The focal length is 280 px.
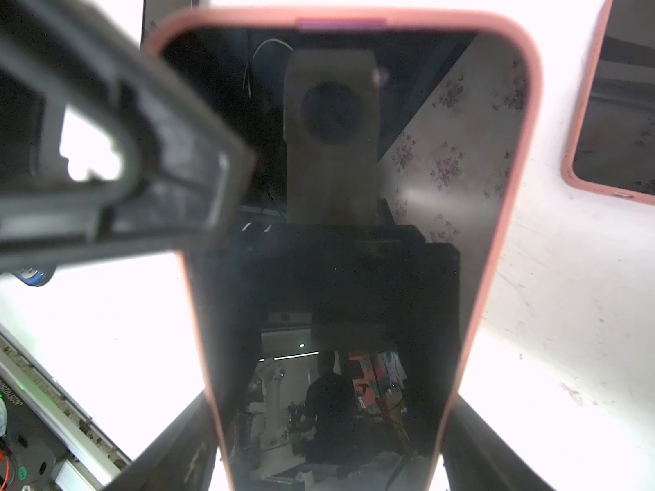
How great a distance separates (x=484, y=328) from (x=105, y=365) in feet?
1.12

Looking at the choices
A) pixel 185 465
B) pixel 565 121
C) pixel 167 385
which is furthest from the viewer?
pixel 167 385

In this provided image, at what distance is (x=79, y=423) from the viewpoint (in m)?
0.26

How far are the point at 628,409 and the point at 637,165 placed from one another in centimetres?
15.1

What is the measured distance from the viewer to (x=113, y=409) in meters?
0.26

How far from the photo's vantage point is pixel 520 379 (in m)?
0.20

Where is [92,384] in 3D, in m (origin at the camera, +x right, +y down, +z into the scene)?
(-0.231, 0.127, 0.266)

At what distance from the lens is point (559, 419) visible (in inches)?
7.38

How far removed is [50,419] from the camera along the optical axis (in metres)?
0.27

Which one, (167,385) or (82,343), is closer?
(167,385)

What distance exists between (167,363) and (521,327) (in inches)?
11.59

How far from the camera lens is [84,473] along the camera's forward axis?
0.25 m

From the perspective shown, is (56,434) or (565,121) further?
(56,434)

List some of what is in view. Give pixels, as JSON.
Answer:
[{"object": "phone", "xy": [343, 255]}]

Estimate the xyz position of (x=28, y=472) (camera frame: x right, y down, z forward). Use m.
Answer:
(-0.279, 0.198, 0.253)

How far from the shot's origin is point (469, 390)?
0.20 m

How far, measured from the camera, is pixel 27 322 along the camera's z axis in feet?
0.96

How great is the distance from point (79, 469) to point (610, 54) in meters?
0.55
